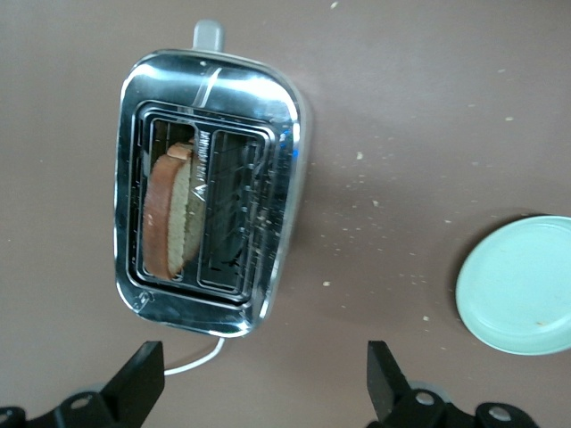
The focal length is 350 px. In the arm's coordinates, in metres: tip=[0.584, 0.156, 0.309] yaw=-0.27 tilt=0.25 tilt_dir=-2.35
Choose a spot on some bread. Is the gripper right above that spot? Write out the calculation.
Bread: at (173, 211)
Spot straight below the gripper: (308, 193)
Offset right in the picture ≈ -0.086 m
Offset up in the picture ≈ 0.037 m, ignoring height (the point only appears below the landing spot because of the viewpoint)
Picture right, in the arm's axes = (cos(yaw), sin(yaw)) = (cos(-0.27), sin(-0.27)) = (0.964, -0.267)
Picture up, in the arm's axes = (-sin(yaw), cos(yaw)) = (0.267, 0.964)
Move = offset right × picture right + offset up × picture up = -0.086 × (0.964, -0.267) + 0.037 × (0.267, 0.964) = (-0.073, 0.059) m
New position = tip + move = (0.584, 0.156) + (-0.073, 0.059) = (0.511, 0.215) m
Distance to move = √((-0.073)² + 0.059²) = 0.094 m
Lined up (within 0.02 m)? 0.094 ≥ 0.02, so no
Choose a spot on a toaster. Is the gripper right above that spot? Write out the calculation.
Toaster: at (227, 102)
Spot straight below the gripper: (308, 193)
Offset right in the picture ≈ -0.050 m
Offset up in the picture ≈ 0.114 m
Picture right, in the arm's axes = (cos(yaw), sin(yaw)) = (cos(-0.27), sin(-0.27)) = (0.964, -0.267)
Picture up, in the arm's axes = (-sin(yaw), cos(yaw)) = (0.267, 0.964)
Move = offset right × picture right + offset up × picture up = -0.050 × (0.964, -0.267) + 0.114 × (0.267, 0.964) = (-0.018, 0.123) m
New position = tip + move = (0.584, 0.156) + (-0.018, 0.123) = (0.566, 0.279) m
Distance to move = √((-0.018)² + 0.123²) = 0.124 m
Lined up (within 0.02 m)? 0.124 ≥ 0.02, so no
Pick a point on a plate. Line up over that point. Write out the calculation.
Plate: at (514, 278)
Spot straight below the gripper: (308, 193)
Offset right in the picture ≈ 0.277 m
Offset up in the picture ≈ -0.113 m
Picture right, in the arm's axes = (cos(yaw), sin(yaw)) = (cos(-0.27), sin(-0.27)) = (0.964, -0.267)
Picture up, in the arm's axes = (-sin(yaw), cos(yaw)) = (0.267, 0.964)
Move = offset right × picture right + offset up × picture up = 0.277 × (0.964, -0.267) + (-0.113) × (0.267, 0.964) = (0.237, -0.183) m
New position = tip + move = (0.584, 0.156) + (0.237, -0.183) = (0.821, -0.027) m
Distance to move = √(0.237² + (-0.183)²) = 0.299 m
Already lined up (within 0.02 m)? 0.299 ≥ 0.02, so no
